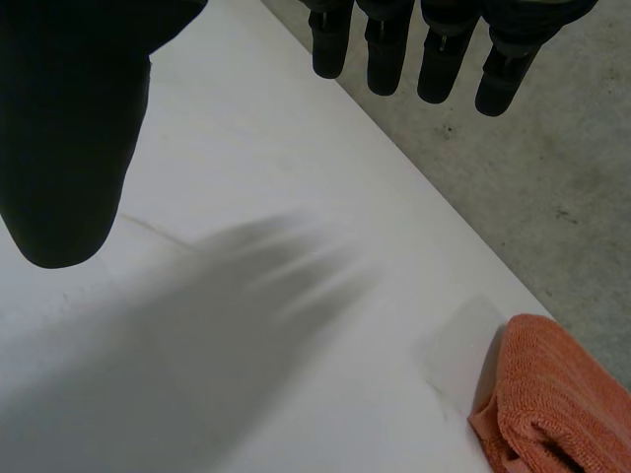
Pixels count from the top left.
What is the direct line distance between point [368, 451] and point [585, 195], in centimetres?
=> Around 50.0 centimetres.
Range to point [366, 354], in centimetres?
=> That's 25.3 centimetres.
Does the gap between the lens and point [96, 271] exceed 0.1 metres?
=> yes
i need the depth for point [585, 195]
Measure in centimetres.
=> 52.7 centimetres or so.
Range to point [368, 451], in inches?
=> About 8.1 inches.
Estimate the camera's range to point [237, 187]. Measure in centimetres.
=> Its depth is about 28.2 centimetres.
